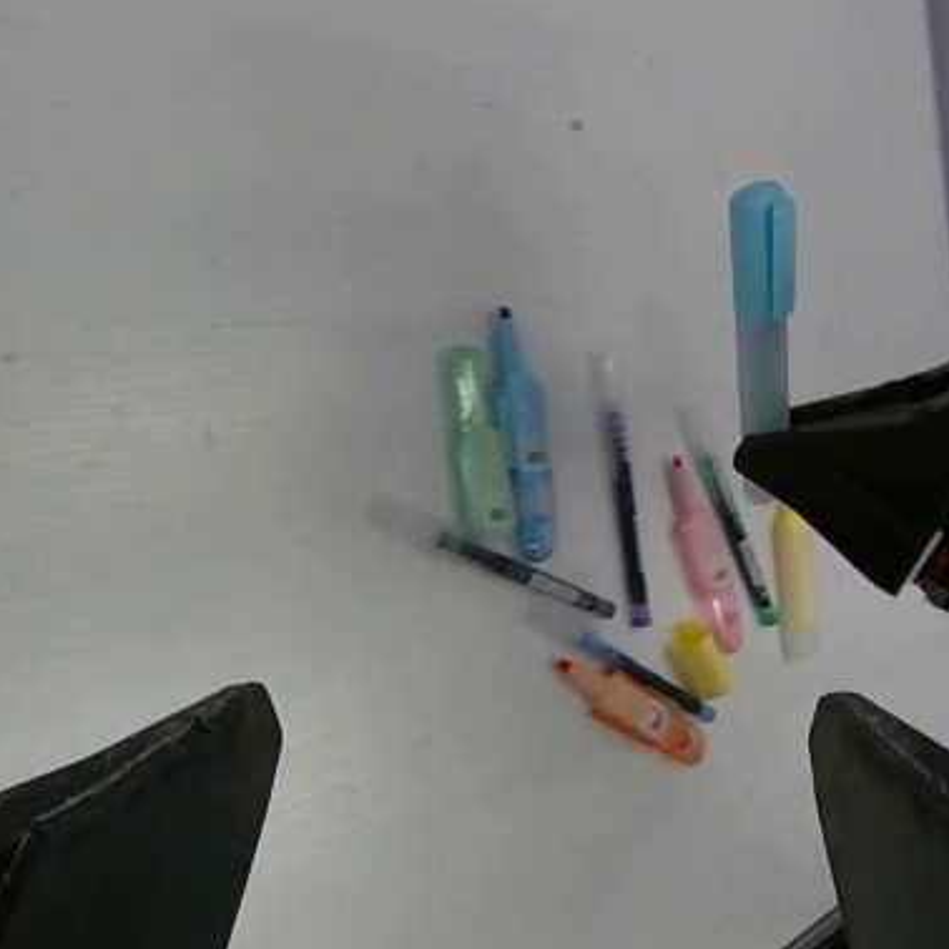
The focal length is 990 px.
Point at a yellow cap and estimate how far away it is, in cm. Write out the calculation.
Position in the image: (696, 654)
Endpoints: (680, 627), (718, 697)
Size in pixels = √((718 − 680)² + (697 − 627)²) = 80 px
True size ≈ 4.4 cm
Distance = focal length × true size / size in pixels = 990 × 4.4 / 80 = 54.5 cm
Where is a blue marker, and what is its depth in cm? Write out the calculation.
Position in the image: (518, 392)
Endpoints: (508, 309), (536, 561)
Size in pixels = √((536 − 508)² + (561 − 309)²) = 254 px
True size ≈ 11.6 cm
Distance = focal length × true size / size in pixels = 990 × 11.6 / 254 = 45.2 cm
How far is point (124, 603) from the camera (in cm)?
34.5
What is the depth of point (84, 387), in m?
0.335
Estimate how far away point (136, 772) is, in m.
0.107
